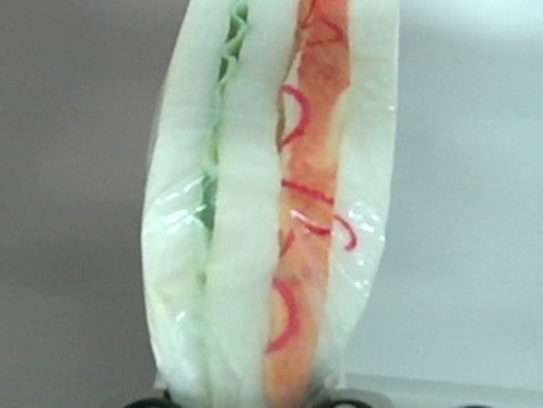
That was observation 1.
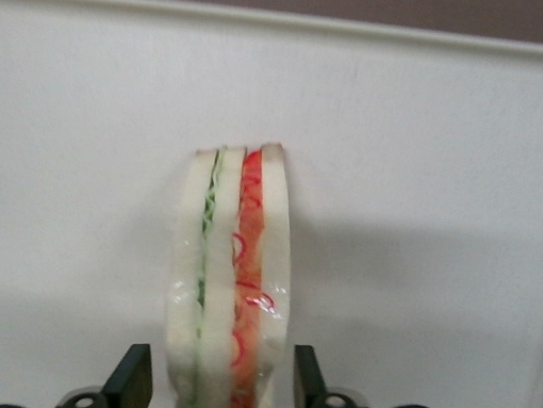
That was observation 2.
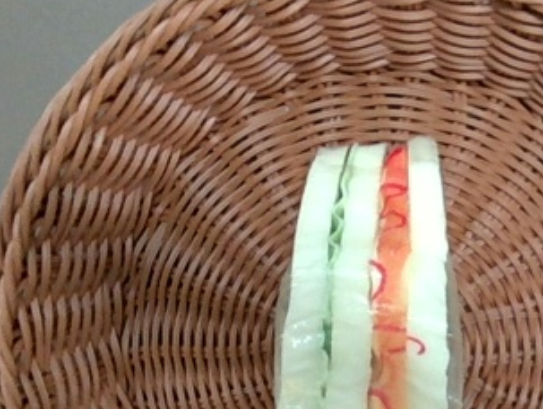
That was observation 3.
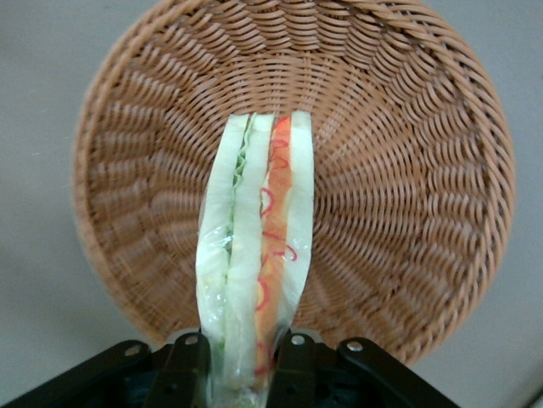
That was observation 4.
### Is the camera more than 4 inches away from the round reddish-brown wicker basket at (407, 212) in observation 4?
yes

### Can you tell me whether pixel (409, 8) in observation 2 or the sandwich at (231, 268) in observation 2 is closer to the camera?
the sandwich at (231, 268) in observation 2

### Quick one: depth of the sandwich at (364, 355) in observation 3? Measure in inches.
8 inches

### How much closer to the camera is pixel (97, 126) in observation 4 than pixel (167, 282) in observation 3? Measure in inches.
3 inches

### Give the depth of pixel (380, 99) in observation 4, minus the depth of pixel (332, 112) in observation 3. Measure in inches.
-2 inches

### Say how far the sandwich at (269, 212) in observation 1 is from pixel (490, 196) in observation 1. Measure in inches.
7 inches

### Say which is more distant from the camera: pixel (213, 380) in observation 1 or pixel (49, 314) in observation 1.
pixel (49, 314) in observation 1

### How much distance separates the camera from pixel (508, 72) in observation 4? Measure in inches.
9 inches

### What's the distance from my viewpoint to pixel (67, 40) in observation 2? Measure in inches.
8 inches

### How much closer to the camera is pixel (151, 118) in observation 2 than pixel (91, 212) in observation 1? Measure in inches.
4 inches

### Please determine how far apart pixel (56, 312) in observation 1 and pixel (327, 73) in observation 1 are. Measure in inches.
9 inches

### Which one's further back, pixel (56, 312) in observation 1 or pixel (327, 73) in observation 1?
pixel (56, 312) in observation 1

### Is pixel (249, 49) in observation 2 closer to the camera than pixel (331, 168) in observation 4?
yes

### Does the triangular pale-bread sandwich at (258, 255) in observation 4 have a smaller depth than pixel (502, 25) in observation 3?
yes

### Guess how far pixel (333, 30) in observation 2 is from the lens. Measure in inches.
8 inches

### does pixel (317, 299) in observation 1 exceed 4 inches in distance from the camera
yes

